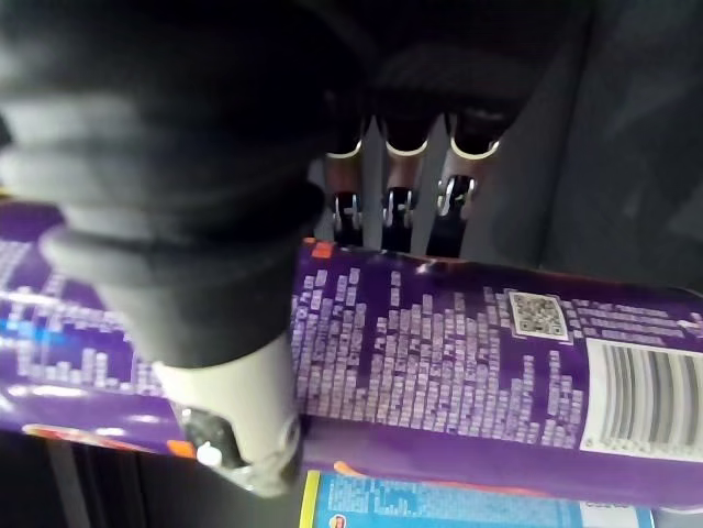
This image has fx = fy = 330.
Which of the spot at (649, 363) or the spot at (250, 425) is the shorter distance from the camera?
Answer:
The spot at (250, 425).
From the camera, how far is the spot at (461, 393)?
Answer:
9.0 centimeters.
distance the spot at (461, 393) and the spot at (334, 319)
Answer:
4.0 centimeters.
